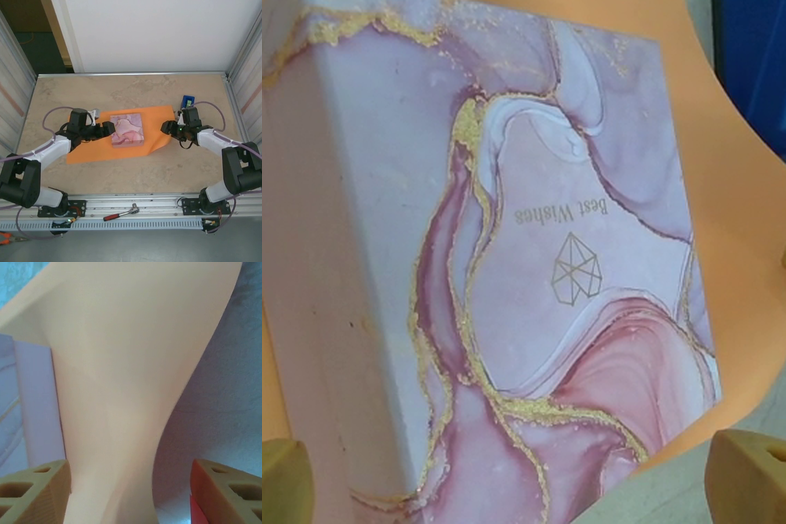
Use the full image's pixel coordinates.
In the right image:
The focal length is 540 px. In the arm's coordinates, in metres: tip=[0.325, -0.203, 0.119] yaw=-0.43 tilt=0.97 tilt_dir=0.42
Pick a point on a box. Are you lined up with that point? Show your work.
Box: pixel (520, 251)
Going straight down, the gripper lands at: (393, 439)
Offset right in the image ~ 0.035 m
Offset up in the image ~ 0.048 m
Image right, in the arm's axes = (cos(yaw), sin(yaw)) = (cos(-0.43), sin(-0.43)) = (0.909, -0.417)
Image up, in the arm's axes = (-sin(yaw), cos(yaw)) = (0.417, 0.909)
Move = offset right * image right + offset up * image up = 0.035 * (0.909, -0.417) + 0.048 * (0.417, 0.909) = (0.052, 0.029) m
New position = tip + move = (0.325, -0.203) + (0.052, 0.029) = (0.377, -0.174) m
Distance to move = sqrt(0.052**2 + 0.029**2) = 0.060 m
Lined up (within 0.02 m)? 0.060 >= 0.02, so no
